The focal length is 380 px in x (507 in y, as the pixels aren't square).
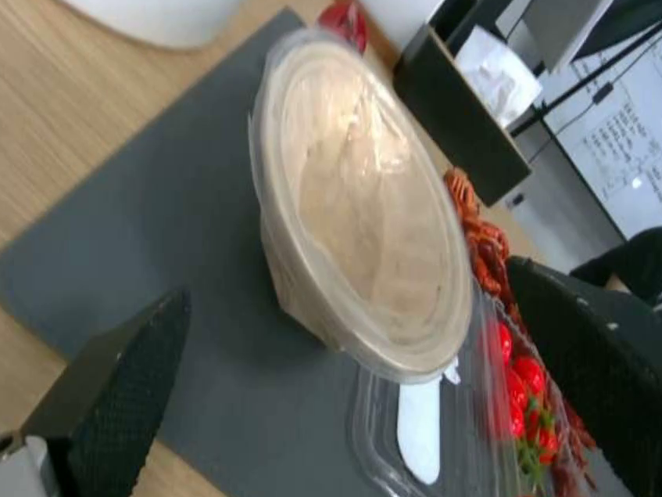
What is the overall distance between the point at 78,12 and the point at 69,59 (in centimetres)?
3.2

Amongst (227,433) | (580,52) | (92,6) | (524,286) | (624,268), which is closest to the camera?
(524,286)

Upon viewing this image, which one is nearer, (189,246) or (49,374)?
(49,374)

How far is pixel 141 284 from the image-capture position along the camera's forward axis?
163 millimetres

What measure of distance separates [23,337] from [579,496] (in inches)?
14.27

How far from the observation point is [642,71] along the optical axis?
87.93 inches

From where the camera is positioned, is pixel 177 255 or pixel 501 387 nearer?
pixel 177 255

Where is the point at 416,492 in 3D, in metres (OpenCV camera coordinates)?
(0.047, 0.101, 0.210)

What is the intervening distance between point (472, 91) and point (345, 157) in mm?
354

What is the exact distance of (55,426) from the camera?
0.066 m

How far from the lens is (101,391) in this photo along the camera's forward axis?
72mm

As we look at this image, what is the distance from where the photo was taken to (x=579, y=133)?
96.22 inches

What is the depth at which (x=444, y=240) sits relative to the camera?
25.6cm

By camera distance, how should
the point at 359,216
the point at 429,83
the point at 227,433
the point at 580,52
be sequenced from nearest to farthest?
1. the point at 227,433
2. the point at 359,216
3. the point at 429,83
4. the point at 580,52

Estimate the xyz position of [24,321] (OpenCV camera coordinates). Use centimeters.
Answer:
(-10.8, 1.9, 12.7)

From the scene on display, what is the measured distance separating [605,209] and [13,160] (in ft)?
10.416

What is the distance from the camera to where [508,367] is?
0.333 meters

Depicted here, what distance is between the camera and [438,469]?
23.4 centimetres

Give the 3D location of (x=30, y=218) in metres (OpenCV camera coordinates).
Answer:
(-0.120, -0.009, 0.145)

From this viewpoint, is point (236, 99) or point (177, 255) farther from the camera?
point (236, 99)

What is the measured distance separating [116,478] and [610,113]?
2.931 meters

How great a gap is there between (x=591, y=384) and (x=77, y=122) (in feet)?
0.707

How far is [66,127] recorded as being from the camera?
0.174 metres
